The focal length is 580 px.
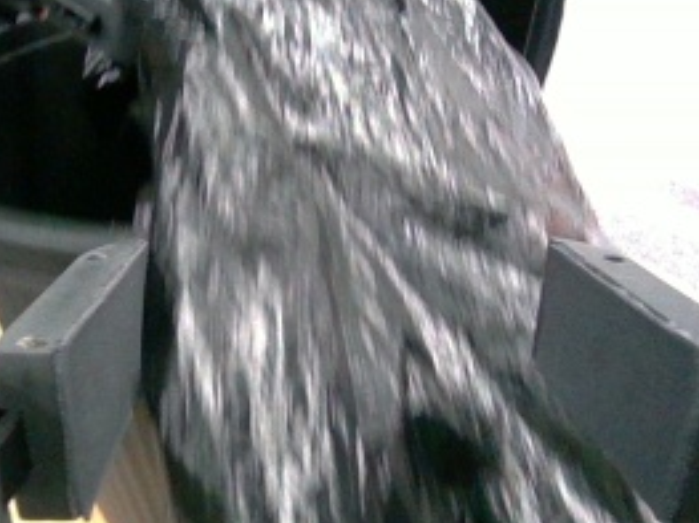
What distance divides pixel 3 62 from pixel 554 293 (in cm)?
26.7

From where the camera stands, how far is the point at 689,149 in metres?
1.901

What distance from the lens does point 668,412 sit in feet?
0.256

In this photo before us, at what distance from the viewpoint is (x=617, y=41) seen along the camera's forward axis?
1.888 m

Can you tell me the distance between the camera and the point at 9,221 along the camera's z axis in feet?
0.438

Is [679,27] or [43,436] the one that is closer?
[43,436]

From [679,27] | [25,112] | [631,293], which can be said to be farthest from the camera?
[679,27]

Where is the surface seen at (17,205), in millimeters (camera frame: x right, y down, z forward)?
(-163, -27, 267)

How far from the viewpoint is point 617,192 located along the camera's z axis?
6.164ft

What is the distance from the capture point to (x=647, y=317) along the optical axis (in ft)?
0.265

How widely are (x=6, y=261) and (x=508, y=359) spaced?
0.119 metres

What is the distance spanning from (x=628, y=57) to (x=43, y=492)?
7.057 feet

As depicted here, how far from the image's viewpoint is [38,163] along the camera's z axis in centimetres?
27.8

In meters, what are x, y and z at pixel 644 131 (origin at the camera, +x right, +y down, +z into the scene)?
(0.953, -0.427, 1.960)

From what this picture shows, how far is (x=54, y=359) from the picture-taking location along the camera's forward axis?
0.063 meters

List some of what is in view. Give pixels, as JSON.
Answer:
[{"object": "hanging bag", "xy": [330, 189]}]

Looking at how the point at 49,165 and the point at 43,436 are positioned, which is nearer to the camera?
the point at 43,436

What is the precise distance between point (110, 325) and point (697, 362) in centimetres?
7.5
